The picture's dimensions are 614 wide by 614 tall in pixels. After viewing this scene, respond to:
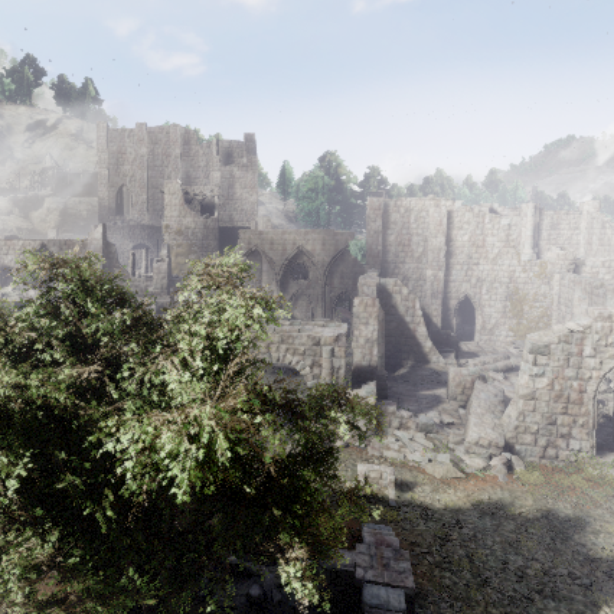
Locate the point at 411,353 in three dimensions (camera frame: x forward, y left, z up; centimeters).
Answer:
(3092, -651, -279)

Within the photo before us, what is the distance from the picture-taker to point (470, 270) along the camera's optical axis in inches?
1538

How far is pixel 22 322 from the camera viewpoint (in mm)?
7457

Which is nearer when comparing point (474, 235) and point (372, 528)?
point (372, 528)

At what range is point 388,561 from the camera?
12.0 m

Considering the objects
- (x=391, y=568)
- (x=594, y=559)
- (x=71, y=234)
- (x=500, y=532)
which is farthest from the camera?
(x=71, y=234)

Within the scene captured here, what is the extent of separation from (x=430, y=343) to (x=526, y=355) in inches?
402

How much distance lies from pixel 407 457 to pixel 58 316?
16.2 m

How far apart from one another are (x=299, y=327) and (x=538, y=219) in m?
33.8

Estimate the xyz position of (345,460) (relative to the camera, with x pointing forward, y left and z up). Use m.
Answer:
(20.15, -1.45, -6.22)

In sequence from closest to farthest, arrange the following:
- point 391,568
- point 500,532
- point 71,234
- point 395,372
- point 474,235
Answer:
point 391,568 < point 500,532 < point 395,372 < point 474,235 < point 71,234

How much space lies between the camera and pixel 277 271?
40.7 metres

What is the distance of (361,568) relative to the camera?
461 inches

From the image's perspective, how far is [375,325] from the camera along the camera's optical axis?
25.4m

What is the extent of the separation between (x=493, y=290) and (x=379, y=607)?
32342mm

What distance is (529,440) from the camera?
20592 mm

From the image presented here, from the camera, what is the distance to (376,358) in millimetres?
25608

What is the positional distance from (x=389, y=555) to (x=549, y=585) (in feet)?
14.7

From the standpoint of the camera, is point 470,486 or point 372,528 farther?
point 470,486

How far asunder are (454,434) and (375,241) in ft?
70.2

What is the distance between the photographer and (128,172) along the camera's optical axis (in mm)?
55907

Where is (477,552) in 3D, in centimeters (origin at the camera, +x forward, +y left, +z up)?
(1457, -475, -689)

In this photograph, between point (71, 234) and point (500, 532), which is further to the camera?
point (71, 234)
